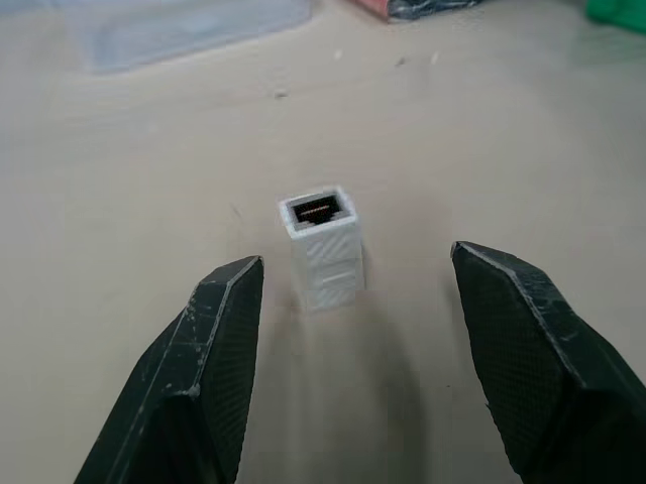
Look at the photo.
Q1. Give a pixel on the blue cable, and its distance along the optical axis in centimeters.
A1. I can't find the blue cable in this picture.

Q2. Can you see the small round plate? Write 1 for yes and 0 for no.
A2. 0

